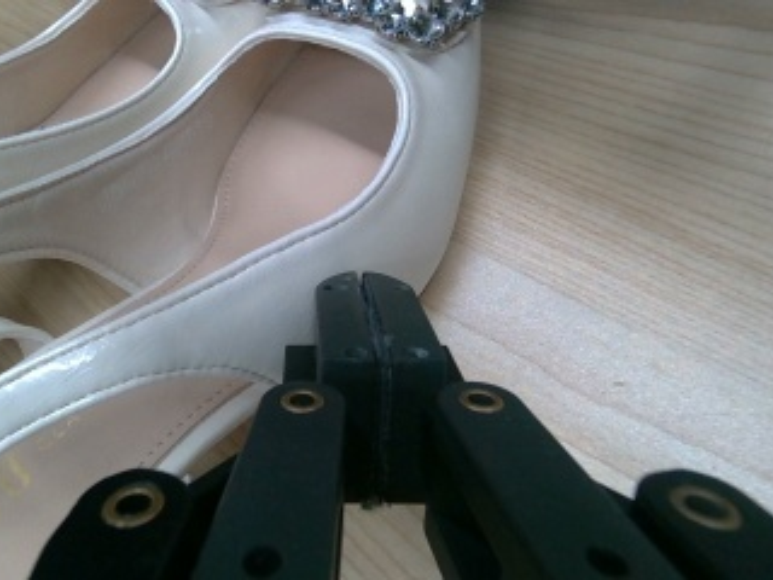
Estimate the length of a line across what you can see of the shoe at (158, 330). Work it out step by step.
Actual span ≈ 6.6 cm
Endpoints: (69, 172), (218, 435)
Span in the image = √((218 - 69)² + (435 - 172)²) = 302 px
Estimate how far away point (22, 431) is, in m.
0.082
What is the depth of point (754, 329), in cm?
11.3
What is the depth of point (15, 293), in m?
0.195
